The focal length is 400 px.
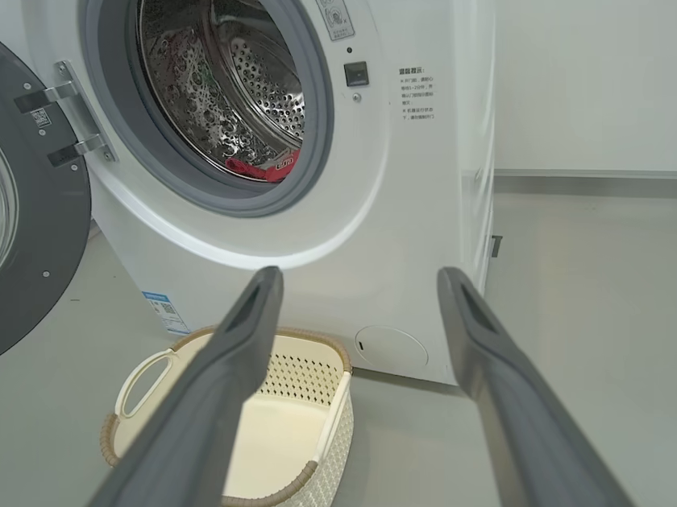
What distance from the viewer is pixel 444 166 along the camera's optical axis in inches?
15.16

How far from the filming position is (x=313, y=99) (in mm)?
409

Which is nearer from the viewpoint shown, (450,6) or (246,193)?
(450,6)

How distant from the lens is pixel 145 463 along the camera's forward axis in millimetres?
59

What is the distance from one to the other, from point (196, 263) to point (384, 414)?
36.7 cm

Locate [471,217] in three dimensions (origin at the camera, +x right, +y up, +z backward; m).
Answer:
(0.153, 0.041, -0.459)

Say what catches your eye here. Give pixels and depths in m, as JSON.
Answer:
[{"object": "basket", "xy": [285, 442], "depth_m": 0.573}]

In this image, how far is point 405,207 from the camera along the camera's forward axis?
42.4cm

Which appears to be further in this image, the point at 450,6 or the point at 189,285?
the point at 189,285

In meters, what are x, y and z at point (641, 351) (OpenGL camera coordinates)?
(0.467, -0.151, -0.593)

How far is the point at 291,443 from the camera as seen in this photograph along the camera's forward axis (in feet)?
1.874

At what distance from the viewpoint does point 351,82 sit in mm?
389

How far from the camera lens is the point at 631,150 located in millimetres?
844

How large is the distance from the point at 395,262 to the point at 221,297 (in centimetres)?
31.0

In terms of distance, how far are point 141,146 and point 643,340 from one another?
2.619 ft

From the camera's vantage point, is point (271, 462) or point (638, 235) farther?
point (638, 235)

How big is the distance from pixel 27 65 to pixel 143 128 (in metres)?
0.150

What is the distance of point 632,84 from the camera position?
0.776 meters
